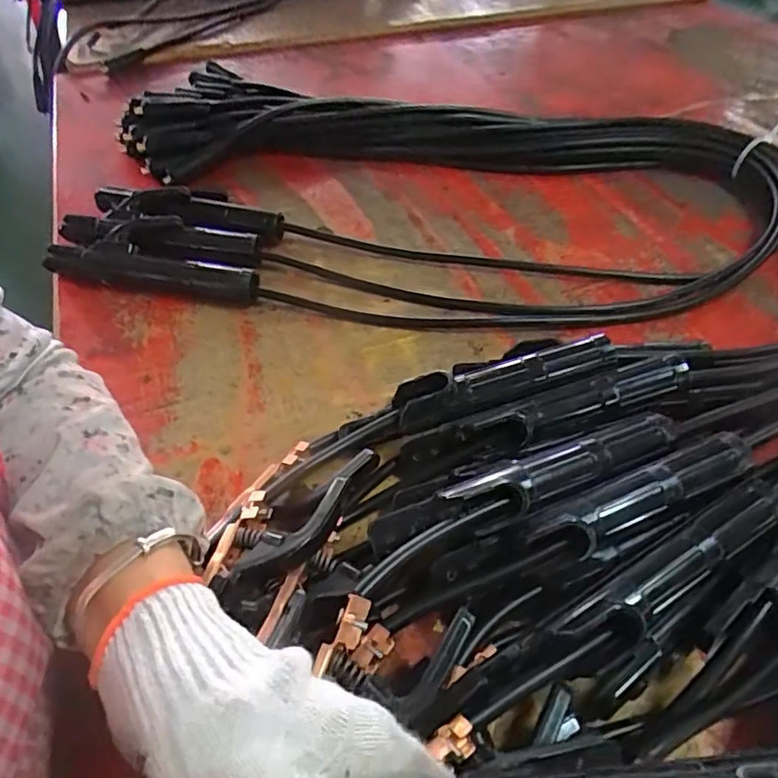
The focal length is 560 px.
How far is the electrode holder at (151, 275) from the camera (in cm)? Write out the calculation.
Opposite edges: (45, 257), (259, 290)
Real size ≈ 18.9 cm
Size in pixels = √((259 − 45)² + (290 − 257)²) = 217 px
Distance = focal length × real size ÷ size in pixels = 560 × 18.9 ÷ 217 = 48.8 cm
